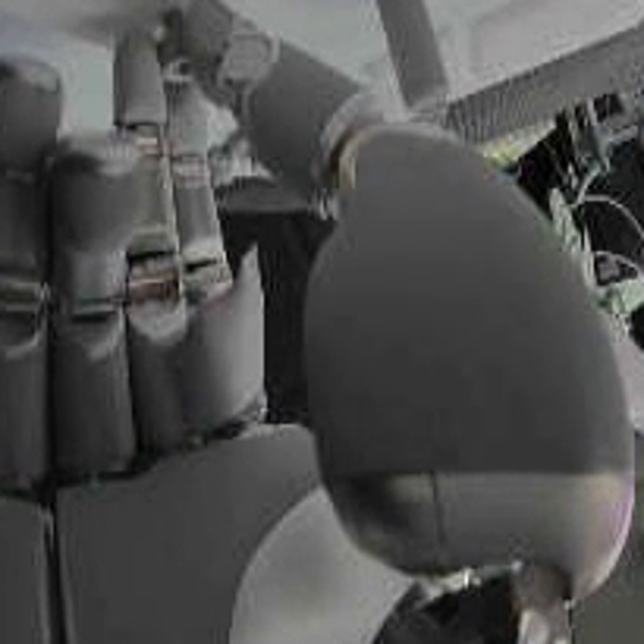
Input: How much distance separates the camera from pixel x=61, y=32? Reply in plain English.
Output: Pixel x=61, y=32 sits 10.2 cm from the camera.
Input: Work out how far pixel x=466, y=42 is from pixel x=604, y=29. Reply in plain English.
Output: A string stretched from pixel x=466, y=42 to pixel x=604, y=29 would measure 16.3 cm.
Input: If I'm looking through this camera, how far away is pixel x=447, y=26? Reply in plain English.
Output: Measured from the camera, pixel x=447, y=26 is 19.0 cm away.
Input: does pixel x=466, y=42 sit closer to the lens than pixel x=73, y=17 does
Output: no
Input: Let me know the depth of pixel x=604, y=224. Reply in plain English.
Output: In camera coordinates, pixel x=604, y=224 has a depth of 113.9 cm.
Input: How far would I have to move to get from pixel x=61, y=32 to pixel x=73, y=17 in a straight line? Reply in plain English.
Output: As the crow flies, pixel x=61, y=32 to pixel x=73, y=17 is 1.8 cm.
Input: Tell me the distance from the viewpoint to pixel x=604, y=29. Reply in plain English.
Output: The estimated depth of pixel x=604, y=29 from the camera is 26.6 cm.
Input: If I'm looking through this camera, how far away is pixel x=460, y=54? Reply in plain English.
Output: In this image, the depth of pixel x=460, y=54 is roughly 23.5 cm.
